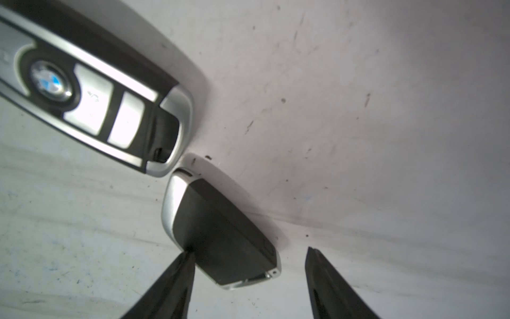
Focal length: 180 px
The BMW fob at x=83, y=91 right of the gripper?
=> no
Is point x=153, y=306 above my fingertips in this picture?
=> No.
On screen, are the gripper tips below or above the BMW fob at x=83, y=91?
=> The gripper tips appear below the BMW fob at x=83, y=91 in the photo.
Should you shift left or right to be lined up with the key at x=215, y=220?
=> Looks like left.
